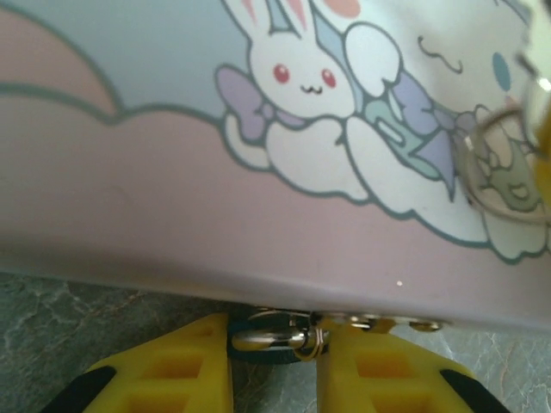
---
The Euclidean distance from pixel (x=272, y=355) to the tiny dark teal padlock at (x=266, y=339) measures 14 mm.
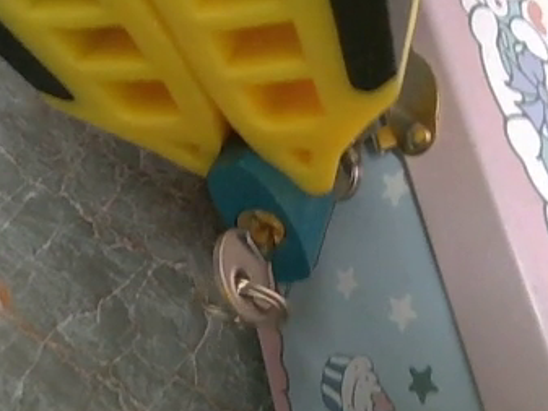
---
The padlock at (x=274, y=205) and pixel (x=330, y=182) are 10 mm apart.
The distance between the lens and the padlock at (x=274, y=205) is 99 mm.
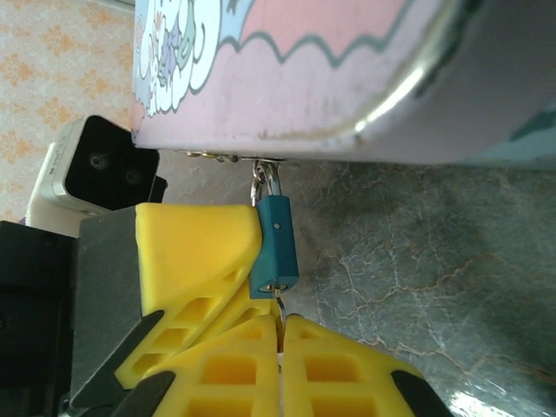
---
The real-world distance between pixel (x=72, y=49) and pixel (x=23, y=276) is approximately 714 mm.
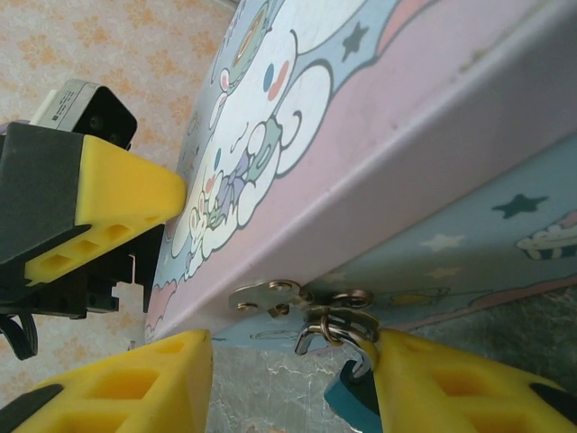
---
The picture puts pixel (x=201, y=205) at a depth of 109 mm.
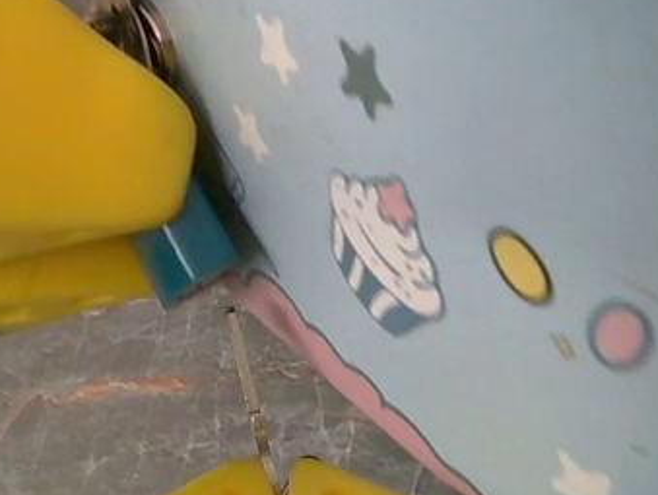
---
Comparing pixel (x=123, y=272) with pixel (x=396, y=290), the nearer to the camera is pixel (x=396, y=290).
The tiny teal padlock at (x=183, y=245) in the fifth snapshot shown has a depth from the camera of 95 mm.
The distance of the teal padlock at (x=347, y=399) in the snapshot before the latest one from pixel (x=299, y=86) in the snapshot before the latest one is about 88 mm.
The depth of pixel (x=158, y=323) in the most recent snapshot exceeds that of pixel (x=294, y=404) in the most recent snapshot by 43 mm.
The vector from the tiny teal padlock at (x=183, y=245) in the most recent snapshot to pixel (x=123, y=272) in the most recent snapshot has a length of 16 mm.
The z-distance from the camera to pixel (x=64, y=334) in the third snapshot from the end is 116 mm.
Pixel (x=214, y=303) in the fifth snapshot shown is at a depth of 233 mm.
